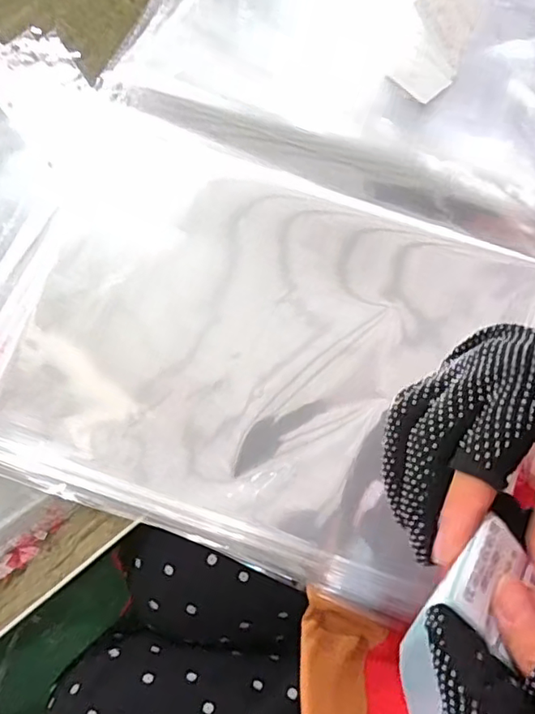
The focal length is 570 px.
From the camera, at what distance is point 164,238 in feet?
1.214

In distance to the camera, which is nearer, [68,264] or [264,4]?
[68,264]

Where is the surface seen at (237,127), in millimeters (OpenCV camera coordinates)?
(-21, -158, 399)

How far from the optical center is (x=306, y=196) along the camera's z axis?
14.42 inches

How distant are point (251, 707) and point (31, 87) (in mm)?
425

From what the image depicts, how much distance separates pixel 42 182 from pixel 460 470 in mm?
329

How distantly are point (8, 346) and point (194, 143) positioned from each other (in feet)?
0.591

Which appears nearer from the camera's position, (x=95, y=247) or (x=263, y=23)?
(x=95, y=247)

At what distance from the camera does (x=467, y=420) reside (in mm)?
229

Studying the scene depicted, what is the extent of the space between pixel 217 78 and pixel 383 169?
5.47 inches

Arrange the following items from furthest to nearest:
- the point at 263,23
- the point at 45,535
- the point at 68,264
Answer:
1. the point at 263,23
2. the point at 68,264
3. the point at 45,535

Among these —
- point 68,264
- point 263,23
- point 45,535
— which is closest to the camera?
point 45,535

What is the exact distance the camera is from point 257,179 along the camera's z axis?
1.220 feet

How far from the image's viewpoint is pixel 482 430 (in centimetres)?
21.8

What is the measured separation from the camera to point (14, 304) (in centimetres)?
36.3

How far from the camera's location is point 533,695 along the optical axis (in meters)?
0.194

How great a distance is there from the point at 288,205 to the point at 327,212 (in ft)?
0.083

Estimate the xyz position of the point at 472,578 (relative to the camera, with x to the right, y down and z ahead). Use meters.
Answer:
(0.074, 0.080, 0.207)

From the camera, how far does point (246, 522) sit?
0.317 m

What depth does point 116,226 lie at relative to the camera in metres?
0.374

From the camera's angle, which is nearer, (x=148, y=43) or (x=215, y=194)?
(x=215, y=194)

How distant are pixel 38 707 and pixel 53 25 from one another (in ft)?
2.545

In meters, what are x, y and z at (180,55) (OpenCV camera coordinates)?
(-0.064, -0.220, 0.422)
